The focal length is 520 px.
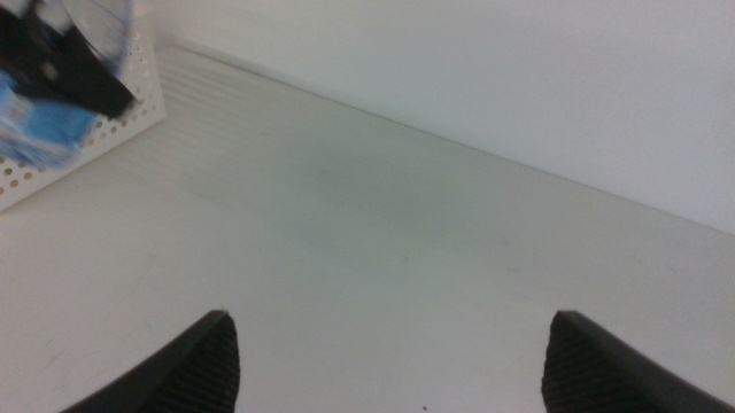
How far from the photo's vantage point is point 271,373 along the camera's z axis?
0.423m

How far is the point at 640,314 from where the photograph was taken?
0.465m

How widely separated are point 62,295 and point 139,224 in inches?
4.01

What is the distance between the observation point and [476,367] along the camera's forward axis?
42.7 cm

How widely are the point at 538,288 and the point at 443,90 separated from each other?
27.2 cm

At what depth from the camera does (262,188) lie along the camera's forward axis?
59.1 cm

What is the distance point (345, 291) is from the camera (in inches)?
19.07

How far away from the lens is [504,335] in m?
0.450

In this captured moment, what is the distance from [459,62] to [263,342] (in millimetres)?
377

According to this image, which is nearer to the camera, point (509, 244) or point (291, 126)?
point (509, 244)

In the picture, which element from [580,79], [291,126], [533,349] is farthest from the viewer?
[291,126]

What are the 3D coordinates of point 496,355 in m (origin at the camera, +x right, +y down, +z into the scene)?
(0.108, 0.124, 0.436)

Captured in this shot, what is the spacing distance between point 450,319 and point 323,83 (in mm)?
413

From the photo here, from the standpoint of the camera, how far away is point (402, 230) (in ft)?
1.784

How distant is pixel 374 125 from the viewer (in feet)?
2.254

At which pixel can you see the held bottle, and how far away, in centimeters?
(41,109), 32.3 centimeters

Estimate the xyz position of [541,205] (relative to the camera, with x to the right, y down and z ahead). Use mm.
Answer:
(191, 0, 573)

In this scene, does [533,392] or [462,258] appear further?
[462,258]
